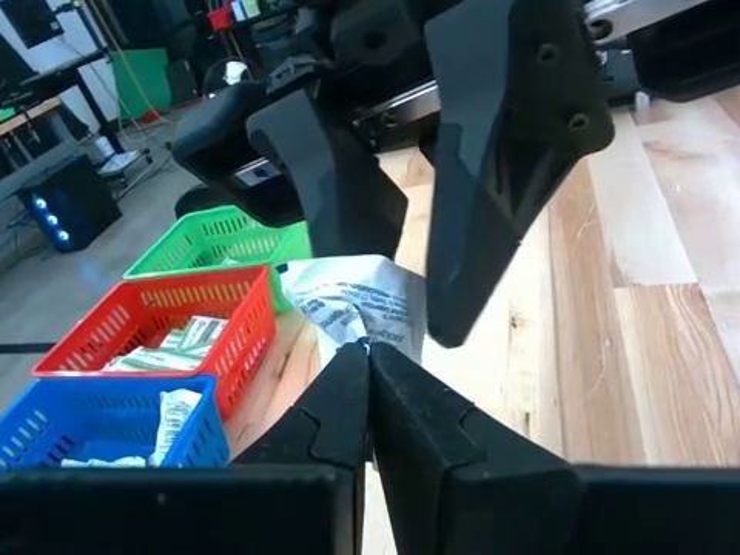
**I want the one farther from the camera, the surface at x=5, y=221 or the surface at x=47, y=324.**
the surface at x=5, y=221

**Is the surface at x=5, y=102 further away from the camera than the surface at x=62, y=404?**
yes

**Which has the lower depth value, the surface at x=141, y=151 or the surface at x=62, y=196?**
the surface at x=62, y=196

**distance camera the surface at x=153, y=211
Answer in feet.**
~11.3 feet

**Please compute the straight-line distance between the surface at x=153, y=211 and the surface at x=47, y=324. Answer in feet.**
~3.9 feet

**How far are the surface at x=5, y=221 and the surface at x=5, y=102 from each other? Answer in feet.**
~2.8 feet

